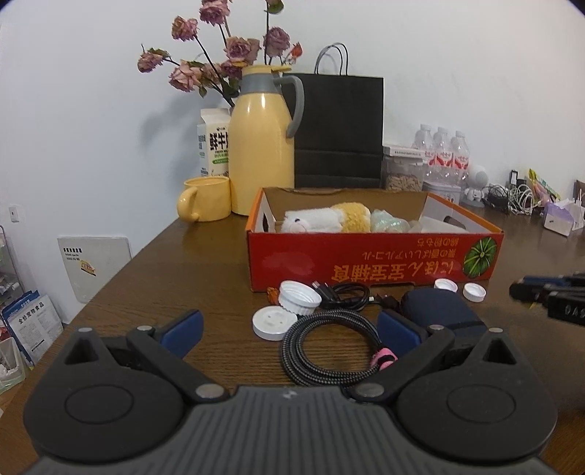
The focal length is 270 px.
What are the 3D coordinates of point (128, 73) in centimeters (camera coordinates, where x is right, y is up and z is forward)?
(-52.5, 55.0, 63.8)

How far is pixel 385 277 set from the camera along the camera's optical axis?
290 mm

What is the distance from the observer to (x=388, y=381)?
63 mm

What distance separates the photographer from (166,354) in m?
0.07

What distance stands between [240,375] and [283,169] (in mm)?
422

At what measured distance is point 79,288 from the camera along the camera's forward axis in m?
0.95

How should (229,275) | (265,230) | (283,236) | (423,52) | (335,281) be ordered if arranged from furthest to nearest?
(423,52) > (265,230) > (229,275) > (335,281) > (283,236)

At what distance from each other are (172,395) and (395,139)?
0.82 metres

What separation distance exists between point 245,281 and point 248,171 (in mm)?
272

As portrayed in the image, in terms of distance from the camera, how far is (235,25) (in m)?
0.59

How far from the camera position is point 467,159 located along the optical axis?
0.67 m

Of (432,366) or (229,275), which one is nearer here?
(432,366)

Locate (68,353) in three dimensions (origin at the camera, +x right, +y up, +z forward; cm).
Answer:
(-7.4, -3.6, 6.3)

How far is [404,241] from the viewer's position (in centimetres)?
27.1

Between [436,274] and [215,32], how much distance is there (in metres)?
0.82

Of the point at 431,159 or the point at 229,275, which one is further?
the point at 431,159

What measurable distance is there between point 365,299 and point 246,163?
365 mm

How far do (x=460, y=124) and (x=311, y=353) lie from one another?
840mm

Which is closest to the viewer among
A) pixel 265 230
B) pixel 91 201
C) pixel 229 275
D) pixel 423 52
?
pixel 229 275

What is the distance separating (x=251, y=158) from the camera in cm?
50.5

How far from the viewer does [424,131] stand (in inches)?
26.69

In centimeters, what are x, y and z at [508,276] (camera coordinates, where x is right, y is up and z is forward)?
(32.7, -4.8, 31.1)
